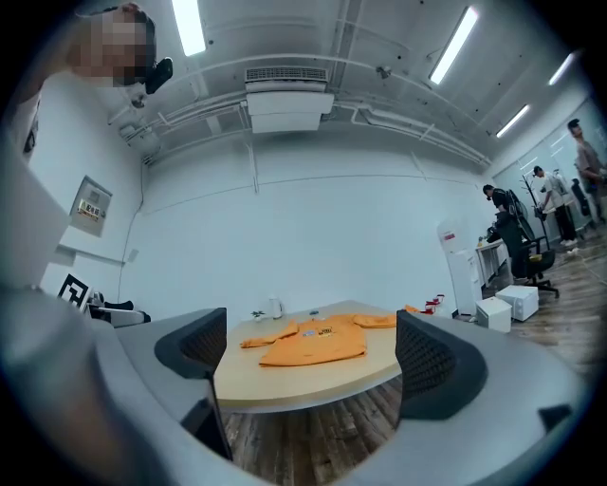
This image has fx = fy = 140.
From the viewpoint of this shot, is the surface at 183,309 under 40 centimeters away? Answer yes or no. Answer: no
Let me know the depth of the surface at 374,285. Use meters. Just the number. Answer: 1.315
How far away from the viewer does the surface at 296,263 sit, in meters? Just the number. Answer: 1.313
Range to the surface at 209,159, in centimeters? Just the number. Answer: 158.4
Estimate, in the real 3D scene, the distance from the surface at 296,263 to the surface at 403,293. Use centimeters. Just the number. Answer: 118.6
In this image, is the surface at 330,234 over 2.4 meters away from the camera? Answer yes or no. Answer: no
